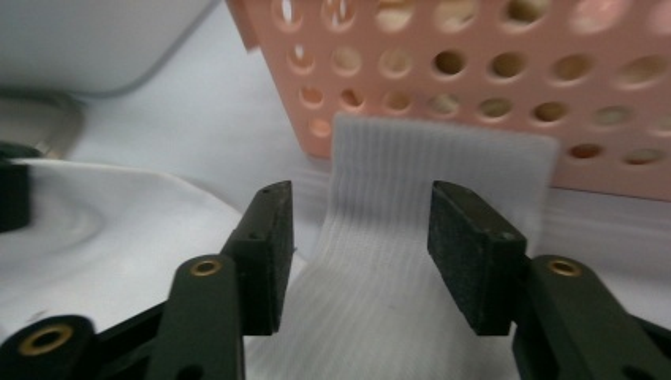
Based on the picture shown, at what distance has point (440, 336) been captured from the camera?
106 millimetres

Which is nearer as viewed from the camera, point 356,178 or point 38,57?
point 356,178

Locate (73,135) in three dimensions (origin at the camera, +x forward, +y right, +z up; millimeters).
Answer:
(188, -144, 31)

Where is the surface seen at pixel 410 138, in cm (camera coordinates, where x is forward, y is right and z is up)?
(10.1, 2.3, 1.5)

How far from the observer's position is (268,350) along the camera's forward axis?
109 mm

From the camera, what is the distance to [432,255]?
95 millimetres

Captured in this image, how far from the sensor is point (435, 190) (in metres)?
0.094

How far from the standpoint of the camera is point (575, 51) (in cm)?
8.3

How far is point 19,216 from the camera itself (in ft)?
0.421

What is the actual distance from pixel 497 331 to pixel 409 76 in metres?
0.072

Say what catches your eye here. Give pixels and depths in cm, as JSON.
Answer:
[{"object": "ribbed cuff", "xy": [443, 170], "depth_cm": 10.0}]

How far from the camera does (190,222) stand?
0.144 metres

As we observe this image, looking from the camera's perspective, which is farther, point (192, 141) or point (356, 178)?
point (192, 141)

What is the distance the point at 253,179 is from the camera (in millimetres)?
154

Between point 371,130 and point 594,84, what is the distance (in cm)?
6.0

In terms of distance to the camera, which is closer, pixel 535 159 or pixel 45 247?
pixel 535 159

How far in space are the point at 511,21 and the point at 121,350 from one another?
10.8cm

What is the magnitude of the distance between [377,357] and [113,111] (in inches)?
7.69
